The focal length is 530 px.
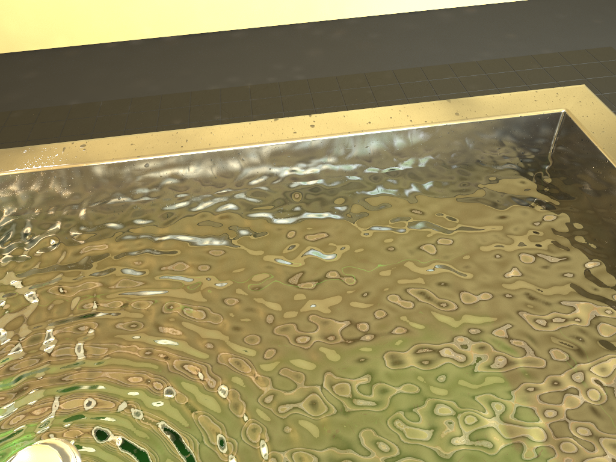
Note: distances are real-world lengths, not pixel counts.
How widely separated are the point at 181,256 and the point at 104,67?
95.9 inches

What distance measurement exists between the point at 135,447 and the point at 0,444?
20 cm

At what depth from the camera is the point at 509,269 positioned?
990 mm

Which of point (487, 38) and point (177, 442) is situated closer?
point (177, 442)

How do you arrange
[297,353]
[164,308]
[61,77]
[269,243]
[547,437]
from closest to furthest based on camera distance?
[547,437]
[297,353]
[164,308]
[269,243]
[61,77]

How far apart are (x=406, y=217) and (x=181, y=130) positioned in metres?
0.53

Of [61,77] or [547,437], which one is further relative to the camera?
[61,77]

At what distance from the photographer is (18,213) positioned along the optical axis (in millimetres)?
1172

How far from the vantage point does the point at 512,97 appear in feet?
3.99

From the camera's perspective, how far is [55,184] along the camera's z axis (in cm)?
113

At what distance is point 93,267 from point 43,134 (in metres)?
1.85

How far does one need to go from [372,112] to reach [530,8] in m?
2.77

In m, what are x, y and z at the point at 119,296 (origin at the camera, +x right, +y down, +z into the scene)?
(-0.35, 0.14, 0.99)

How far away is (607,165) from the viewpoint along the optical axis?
41.1 inches

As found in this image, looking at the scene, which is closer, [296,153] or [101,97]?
[296,153]

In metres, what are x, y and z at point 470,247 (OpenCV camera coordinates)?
(0.32, 0.05, 1.04)

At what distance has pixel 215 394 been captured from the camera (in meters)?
0.84

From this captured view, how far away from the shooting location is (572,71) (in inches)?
109

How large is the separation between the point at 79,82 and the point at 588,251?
2783 millimetres

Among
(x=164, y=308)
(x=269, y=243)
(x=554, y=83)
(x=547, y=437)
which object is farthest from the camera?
(x=554, y=83)

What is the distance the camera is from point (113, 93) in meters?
2.86

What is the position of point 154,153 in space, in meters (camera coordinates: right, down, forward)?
(-0.32, -0.15, 1.12)

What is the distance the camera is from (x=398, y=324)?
3.00ft
